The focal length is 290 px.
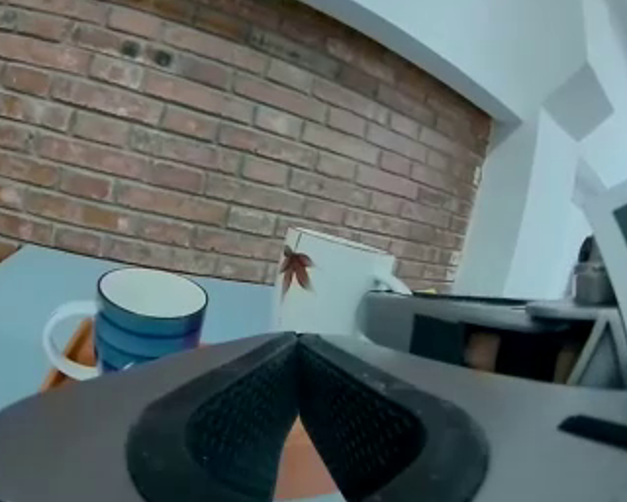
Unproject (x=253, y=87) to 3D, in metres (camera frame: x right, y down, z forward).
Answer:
(-0.125, -0.345, 0.554)

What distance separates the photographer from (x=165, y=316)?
16.0 cm

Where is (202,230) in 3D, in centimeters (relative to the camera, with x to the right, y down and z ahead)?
(-23.4, -3.9, 60.0)

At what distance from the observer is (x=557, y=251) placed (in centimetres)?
99.0

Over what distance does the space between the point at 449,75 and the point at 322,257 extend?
0.768 meters

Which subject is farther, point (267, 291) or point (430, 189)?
point (430, 189)

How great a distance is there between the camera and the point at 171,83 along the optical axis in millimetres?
480

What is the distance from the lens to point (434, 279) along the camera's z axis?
0.970 meters

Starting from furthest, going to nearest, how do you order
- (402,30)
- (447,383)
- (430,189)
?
1. (430,189)
2. (402,30)
3. (447,383)

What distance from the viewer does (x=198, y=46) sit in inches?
18.81

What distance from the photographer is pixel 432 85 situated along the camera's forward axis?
757 mm

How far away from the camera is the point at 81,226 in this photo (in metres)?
0.487

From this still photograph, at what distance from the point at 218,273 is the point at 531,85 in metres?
1.121

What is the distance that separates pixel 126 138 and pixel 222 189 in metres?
0.221

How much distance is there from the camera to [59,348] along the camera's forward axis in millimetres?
281

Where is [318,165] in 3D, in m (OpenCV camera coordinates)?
(0.013, -0.199, 0.674)

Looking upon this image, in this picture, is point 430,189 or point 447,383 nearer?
point 447,383

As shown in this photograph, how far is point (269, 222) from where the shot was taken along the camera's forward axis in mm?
660

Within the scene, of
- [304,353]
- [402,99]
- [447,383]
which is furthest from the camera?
[402,99]

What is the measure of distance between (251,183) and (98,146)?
0.323 m

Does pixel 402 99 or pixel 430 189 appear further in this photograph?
pixel 430 189

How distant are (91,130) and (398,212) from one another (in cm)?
77.5

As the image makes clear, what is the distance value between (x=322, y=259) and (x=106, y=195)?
20.90 inches
